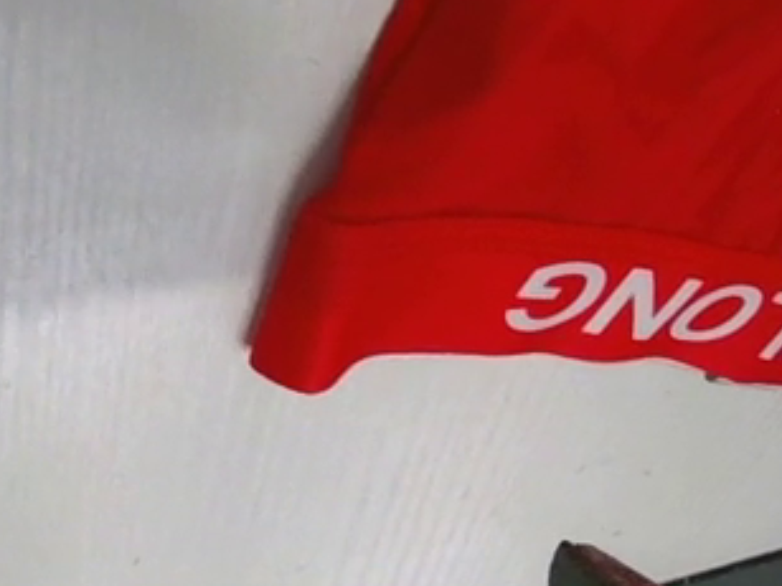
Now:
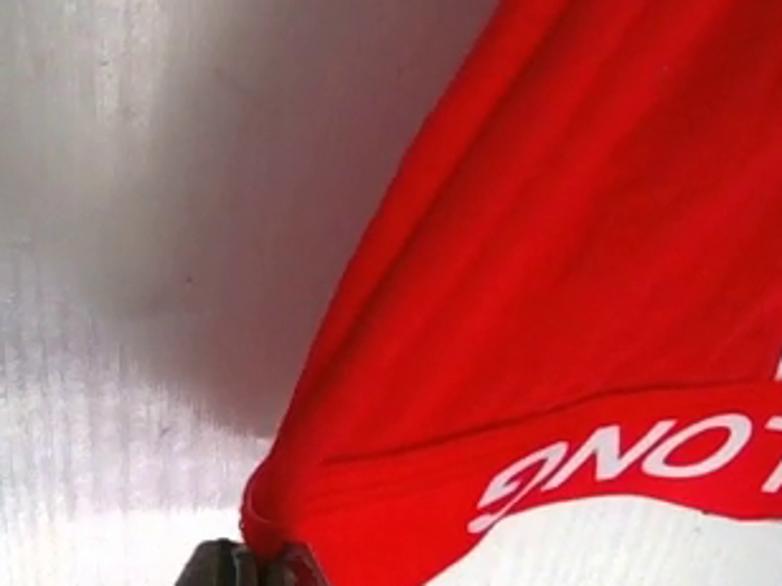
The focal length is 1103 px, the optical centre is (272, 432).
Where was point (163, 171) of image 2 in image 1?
[296, 52]
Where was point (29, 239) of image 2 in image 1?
[171, 110]
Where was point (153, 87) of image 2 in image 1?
out of view
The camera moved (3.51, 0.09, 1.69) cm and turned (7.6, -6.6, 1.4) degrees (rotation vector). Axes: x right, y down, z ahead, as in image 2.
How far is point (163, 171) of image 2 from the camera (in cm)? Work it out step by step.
Same point in image 1: (296, 52)
Lens distortion: small
Without the rotation = (296, 52) rotated by (-7.6, 6.6, -1.4) degrees = (414, 205)
Disparity in x = 414 − 163 = 251 px
Pixels from centre = 414 − 272 = 142 px
Depth = (focal length × move right − pixels from centre × move ahead) / disparity = (1103 × 3.51 − 142 × 1.69) / 251 = (3871.53 − 239.98) / 251 = 3631.55 / 251 = 14.5 cm
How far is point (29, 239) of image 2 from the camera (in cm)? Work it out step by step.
Same point in image 1: (171, 110)
Lens distortion: small
Without the rotation = (171, 110) rotated by (-7.6, 6.6, -1.4) degrees = (294, 266)
Disparity in x = 294 − 29 = 265 px
Pixels from centre = 294 − 272 = 22 px
Depth = (focal length × move right − pixels from centre × move ahead) / disparity = (1103 × 3.51 − 22 × 1.69) / 265 = (3871.53 − 37.18) / 265 = 3834.35 / 265 = 14.5 cm
